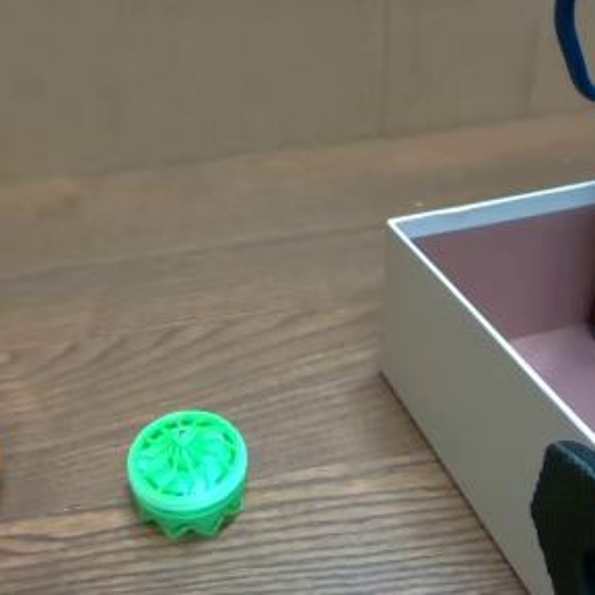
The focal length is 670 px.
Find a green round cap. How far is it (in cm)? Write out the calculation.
Location: (186, 451)
Edges: (187, 410), (187, 532)
Size in the image = 532 - 410 = 122 px
Physical size ≈ 5.2 cm
Distance = focal length * physical size / size in the image = 670 * 5.2 / 122 = 28.6 cm
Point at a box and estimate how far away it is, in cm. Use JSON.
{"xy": [507, 379], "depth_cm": 23.3}
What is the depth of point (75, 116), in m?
0.573
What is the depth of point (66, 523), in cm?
28.5
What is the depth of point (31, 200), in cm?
56.3
